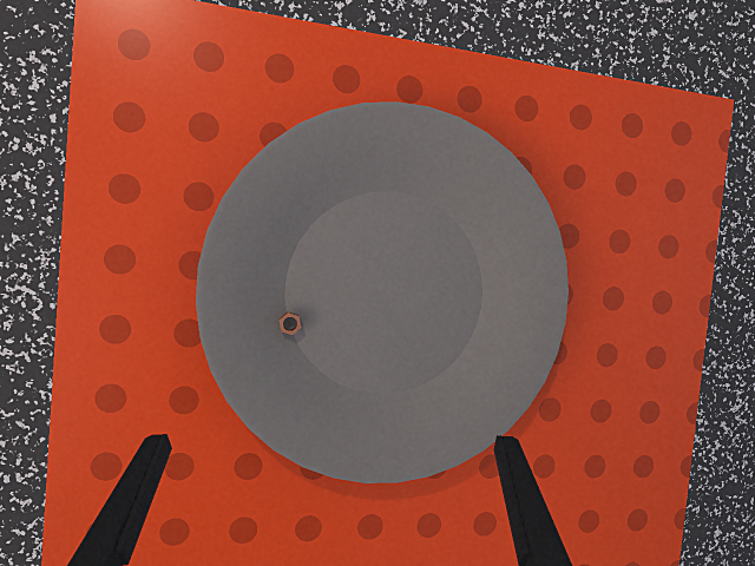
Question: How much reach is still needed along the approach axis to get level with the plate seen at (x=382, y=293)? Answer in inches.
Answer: 5.2 in forward.

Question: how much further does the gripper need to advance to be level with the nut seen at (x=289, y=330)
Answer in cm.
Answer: About 11.0 cm.

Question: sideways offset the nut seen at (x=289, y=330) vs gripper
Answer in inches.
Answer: I'd say 1.2 in to the left.

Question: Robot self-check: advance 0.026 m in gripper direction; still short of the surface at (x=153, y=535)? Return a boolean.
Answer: true

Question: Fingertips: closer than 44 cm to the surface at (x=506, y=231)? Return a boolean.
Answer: true

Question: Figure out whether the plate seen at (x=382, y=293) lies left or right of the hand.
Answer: Hmm, right.

